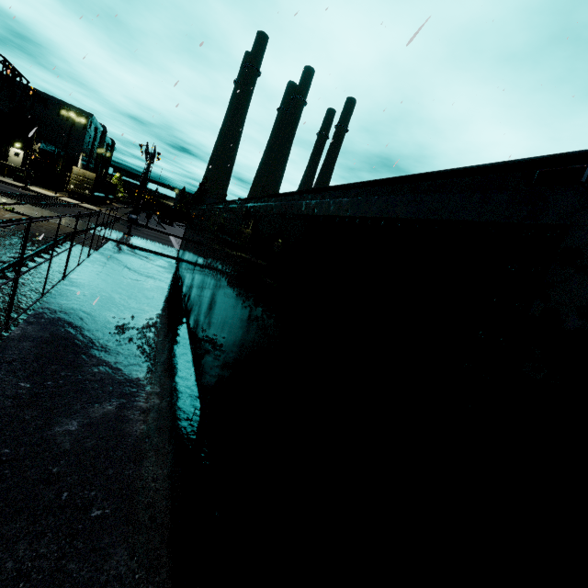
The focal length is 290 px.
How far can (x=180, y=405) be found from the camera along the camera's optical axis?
18.7 ft

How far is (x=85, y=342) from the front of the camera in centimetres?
658

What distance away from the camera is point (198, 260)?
750cm

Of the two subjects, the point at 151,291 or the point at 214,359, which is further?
the point at 151,291

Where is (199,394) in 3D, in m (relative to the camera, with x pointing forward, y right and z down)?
(3.99, -1.28, 1.36)

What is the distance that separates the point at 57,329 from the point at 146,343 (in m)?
1.92

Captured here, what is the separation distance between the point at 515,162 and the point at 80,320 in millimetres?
8561

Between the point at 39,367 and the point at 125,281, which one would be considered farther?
the point at 125,281

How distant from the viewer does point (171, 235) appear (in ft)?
129

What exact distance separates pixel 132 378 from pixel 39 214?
1913 centimetres

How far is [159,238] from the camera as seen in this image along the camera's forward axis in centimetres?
3167

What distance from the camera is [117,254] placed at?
1551 cm

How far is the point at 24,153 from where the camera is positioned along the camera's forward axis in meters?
44.8

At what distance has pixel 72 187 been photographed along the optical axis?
38469 mm

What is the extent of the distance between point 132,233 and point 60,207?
22.9ft

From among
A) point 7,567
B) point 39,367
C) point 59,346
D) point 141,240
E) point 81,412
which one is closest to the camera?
point 7,567

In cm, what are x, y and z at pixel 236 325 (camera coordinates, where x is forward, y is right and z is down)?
(342, -67, 37)

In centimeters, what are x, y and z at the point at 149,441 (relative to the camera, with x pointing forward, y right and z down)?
(458, -225, 230)

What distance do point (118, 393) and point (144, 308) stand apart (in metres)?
5.32

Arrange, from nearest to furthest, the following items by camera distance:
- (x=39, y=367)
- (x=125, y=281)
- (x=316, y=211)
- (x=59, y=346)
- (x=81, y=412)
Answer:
(x=316, y=211), (x=81, y=412), (x=39, y=367), (x=59, y=346), (x=125, y=281)

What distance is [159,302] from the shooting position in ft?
37.1

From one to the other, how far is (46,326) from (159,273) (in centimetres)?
1040

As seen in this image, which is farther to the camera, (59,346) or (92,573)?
(59,346)
